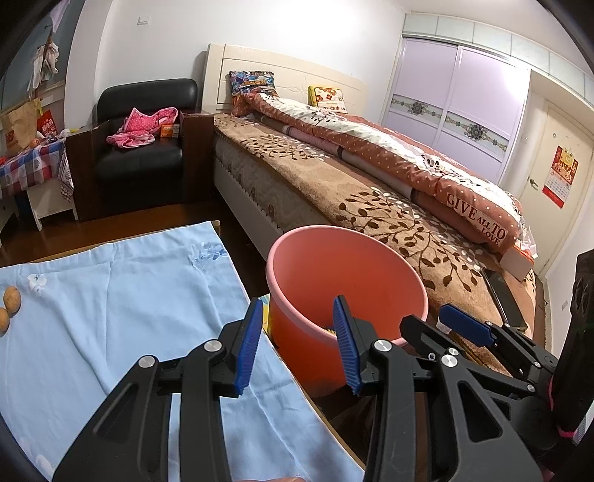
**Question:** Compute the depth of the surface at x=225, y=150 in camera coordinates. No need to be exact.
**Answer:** 107cm

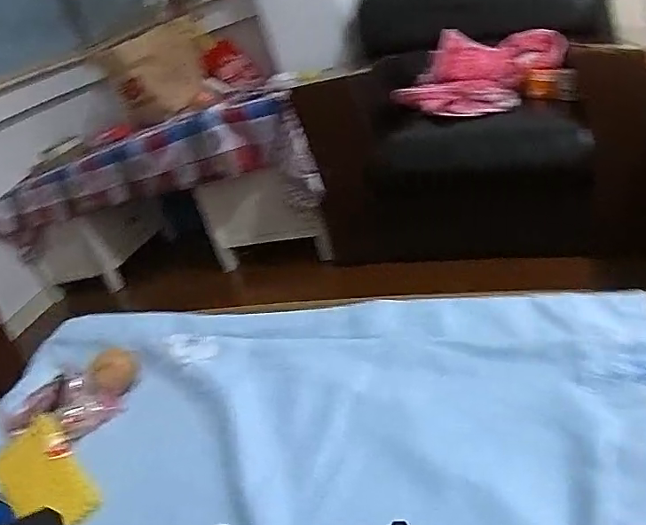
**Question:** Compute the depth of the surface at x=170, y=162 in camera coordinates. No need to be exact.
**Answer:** 163cm

